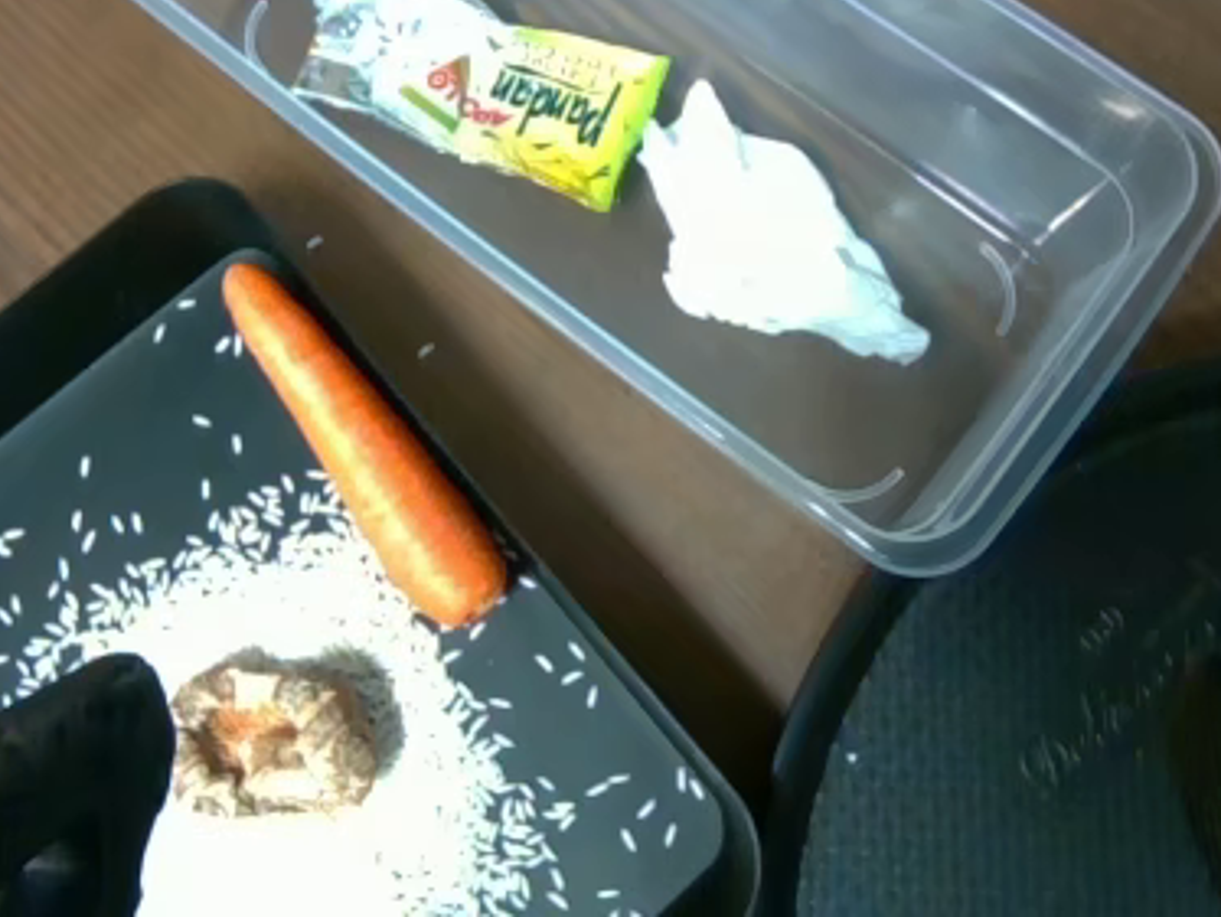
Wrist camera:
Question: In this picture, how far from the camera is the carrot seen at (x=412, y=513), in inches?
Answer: 12.2 in

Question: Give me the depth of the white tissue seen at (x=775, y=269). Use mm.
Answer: 315 mm

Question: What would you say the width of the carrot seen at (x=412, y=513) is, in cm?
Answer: 2.7 cm

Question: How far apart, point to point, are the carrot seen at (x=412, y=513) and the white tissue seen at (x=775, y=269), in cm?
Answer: 12.9 cm

